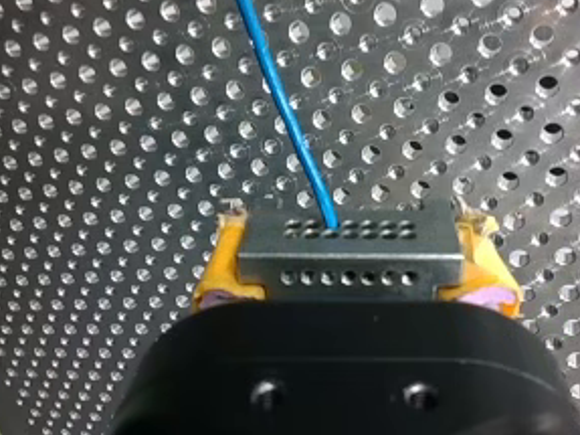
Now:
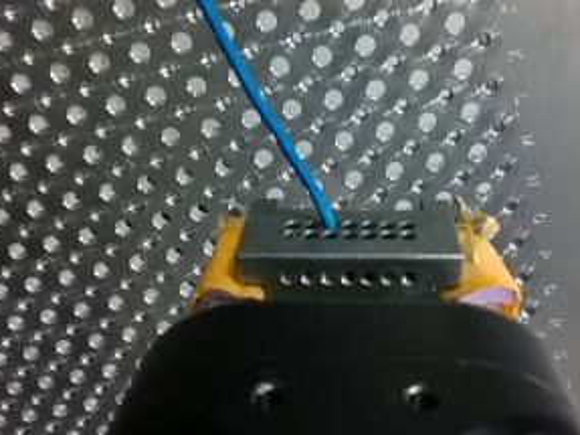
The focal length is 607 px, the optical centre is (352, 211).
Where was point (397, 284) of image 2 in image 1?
moved
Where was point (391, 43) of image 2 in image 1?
out of view
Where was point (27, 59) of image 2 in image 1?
out of view
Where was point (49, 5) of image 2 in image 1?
out of view
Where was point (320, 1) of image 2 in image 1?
out of view
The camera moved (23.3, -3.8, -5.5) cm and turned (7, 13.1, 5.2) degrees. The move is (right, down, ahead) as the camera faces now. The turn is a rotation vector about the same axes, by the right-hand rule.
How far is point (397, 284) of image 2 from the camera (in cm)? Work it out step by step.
In image 1: it moved, so can't triangulate
Depth ≈ 11.4 cm
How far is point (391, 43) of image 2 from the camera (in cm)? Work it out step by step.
In image 1: out of view, so can't triangulate
Depth ≈ 29.6 cm
